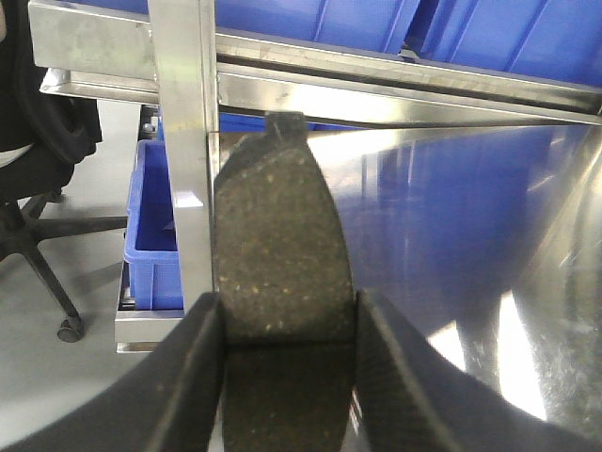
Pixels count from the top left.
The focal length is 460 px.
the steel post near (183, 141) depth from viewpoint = 548 millimeters.
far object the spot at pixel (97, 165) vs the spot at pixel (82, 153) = The spot at pixel (97, 165).
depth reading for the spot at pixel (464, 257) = 418 millimeters.
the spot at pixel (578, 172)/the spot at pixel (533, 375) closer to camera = The spot at pixel (533, 375).
